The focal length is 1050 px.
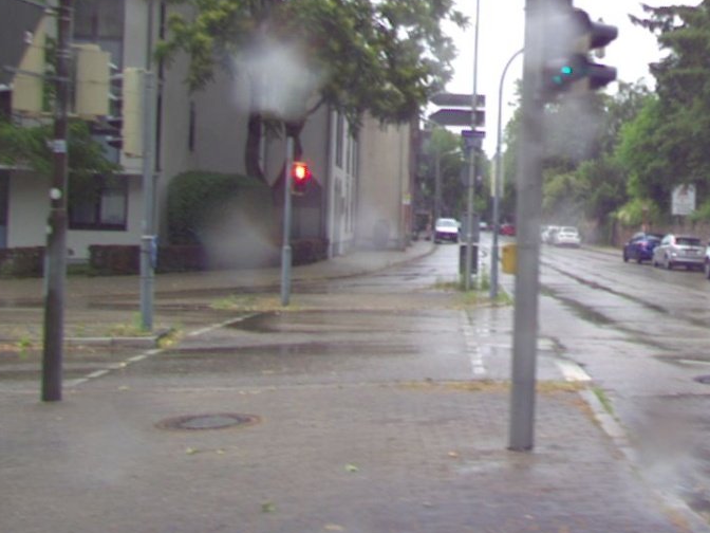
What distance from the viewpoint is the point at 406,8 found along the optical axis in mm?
31336

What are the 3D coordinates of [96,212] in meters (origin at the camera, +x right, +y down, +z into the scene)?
(-7.50, -1.61, 33.50)

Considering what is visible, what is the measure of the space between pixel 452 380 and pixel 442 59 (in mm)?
26879

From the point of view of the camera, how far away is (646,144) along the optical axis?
5717cm

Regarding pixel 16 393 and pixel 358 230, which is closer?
pixel 16 393

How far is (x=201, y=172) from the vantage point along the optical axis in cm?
3853

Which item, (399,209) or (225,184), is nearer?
(225,184)

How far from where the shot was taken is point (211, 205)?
3178 cm

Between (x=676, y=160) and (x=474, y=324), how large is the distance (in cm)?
3939

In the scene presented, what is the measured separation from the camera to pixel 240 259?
33081 mm

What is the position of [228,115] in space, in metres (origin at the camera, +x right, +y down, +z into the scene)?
(-4.28, -5.19, 38.42)

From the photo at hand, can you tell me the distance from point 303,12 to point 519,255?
22341 mm

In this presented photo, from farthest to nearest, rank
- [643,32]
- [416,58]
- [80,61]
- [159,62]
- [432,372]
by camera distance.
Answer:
[643,32] > [416,58] > [159,62] > [432,372] > [80,61]

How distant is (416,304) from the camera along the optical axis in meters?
24.4

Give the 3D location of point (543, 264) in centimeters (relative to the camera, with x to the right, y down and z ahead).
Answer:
(123, -1, 679)

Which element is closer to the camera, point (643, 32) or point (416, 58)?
point (416, 58)

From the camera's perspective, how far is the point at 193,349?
1447 centimetres

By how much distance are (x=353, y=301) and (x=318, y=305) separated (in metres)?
1.64

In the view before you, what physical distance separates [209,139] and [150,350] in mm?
25126

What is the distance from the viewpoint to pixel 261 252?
34.1m

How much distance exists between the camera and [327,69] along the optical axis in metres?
31.2

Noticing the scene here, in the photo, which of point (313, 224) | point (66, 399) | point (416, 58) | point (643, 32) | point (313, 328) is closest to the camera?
point (66, 399)

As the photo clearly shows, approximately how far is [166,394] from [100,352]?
3698 mm
